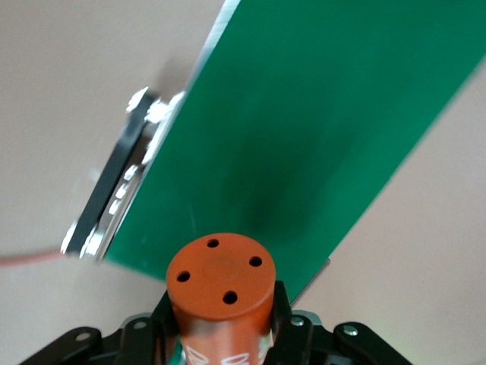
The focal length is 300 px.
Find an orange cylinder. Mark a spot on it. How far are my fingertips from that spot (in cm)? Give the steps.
Where the fingertips would meet: at (226, 297), depth ≈ 16.4 cm
Orange cylinder: at (222, 275), depth ≈ 12.0 cm
Ahead = object depth − fingertip depth = 12.0 − 16.4 = -4.4 cm
Right of the fingertips ≈ 0.1 cm
Down from the fingertips ≈ -2.6 cm
Straight-line distance = √(ahead² + right² + down²) = √((-4.4)² + 0.1² + (-2.6)²) = 5.1 cm
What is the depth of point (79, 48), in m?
0.214
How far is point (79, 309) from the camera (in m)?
0.312
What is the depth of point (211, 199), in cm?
19.9
